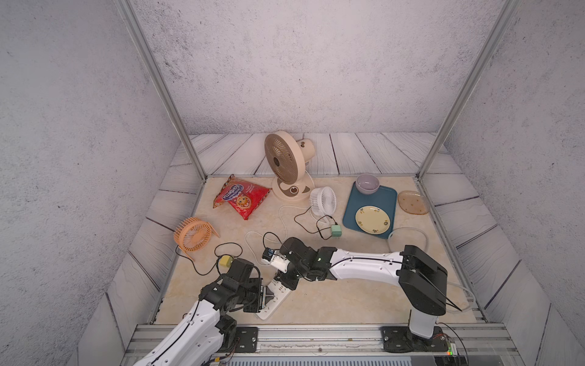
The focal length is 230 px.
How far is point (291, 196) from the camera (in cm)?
111.8
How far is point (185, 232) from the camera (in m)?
0.859
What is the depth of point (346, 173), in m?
1.270
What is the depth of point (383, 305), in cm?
81.9
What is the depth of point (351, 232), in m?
1.005
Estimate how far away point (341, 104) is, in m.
0.977
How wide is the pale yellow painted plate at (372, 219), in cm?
15.6
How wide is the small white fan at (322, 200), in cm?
14.1
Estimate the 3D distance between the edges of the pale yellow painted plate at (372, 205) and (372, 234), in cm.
13.7
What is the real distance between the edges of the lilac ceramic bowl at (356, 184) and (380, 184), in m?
0.114
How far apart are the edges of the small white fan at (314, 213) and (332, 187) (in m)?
0.148
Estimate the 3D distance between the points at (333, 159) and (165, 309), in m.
0.956
